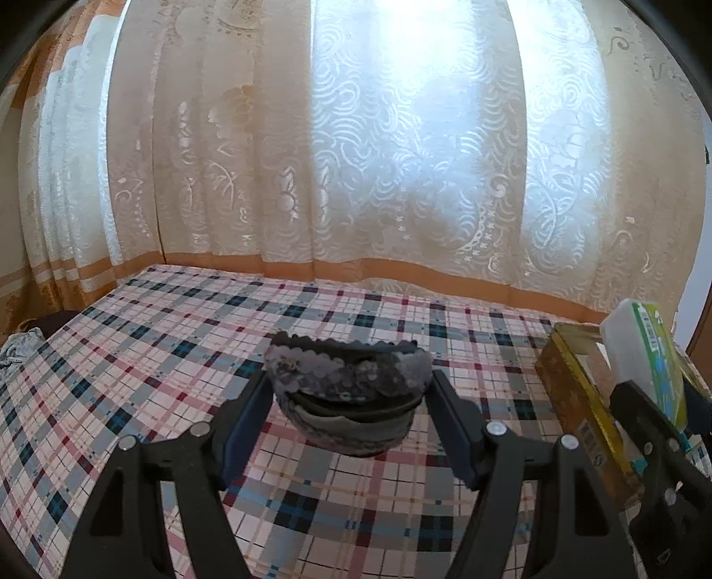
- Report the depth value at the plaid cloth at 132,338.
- Estimated at 245 mm.
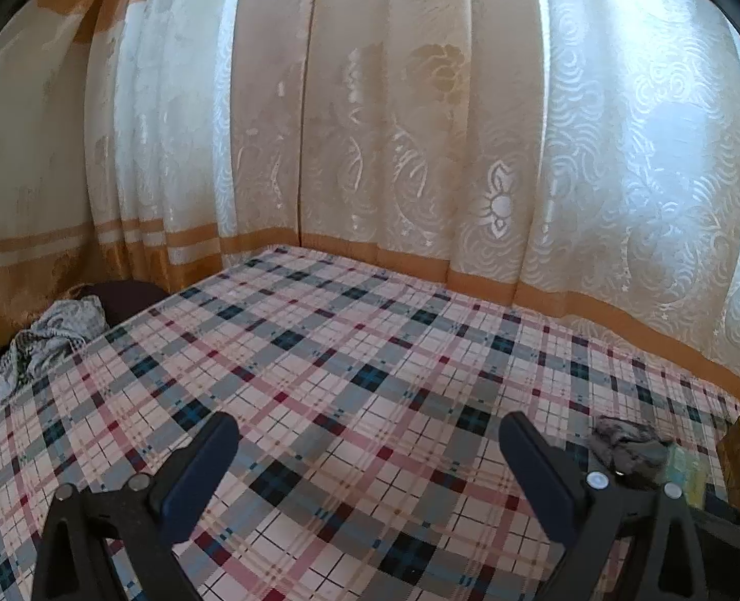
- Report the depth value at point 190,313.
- Estimated at 291 mm.
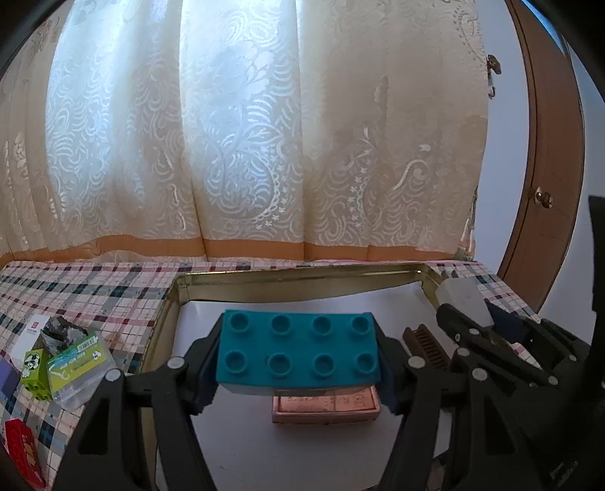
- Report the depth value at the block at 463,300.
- Estimated at 136 mm.
